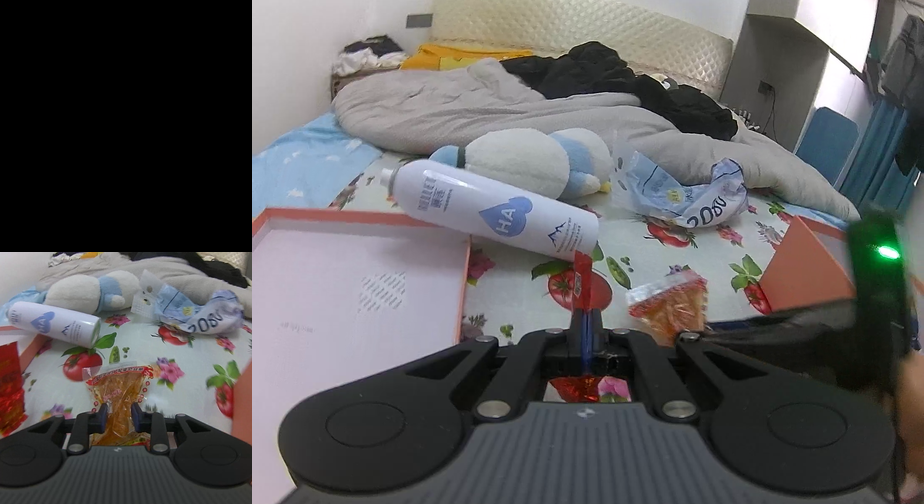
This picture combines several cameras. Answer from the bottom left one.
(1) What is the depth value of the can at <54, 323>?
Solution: 8.2 inches
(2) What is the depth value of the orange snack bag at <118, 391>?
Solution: 5.7 inches
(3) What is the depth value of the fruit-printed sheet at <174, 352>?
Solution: 9.6 inches
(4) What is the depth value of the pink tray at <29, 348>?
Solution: 9.0 inches
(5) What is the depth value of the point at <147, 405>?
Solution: 7.5 inches
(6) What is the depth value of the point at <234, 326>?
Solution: 9.8 inches
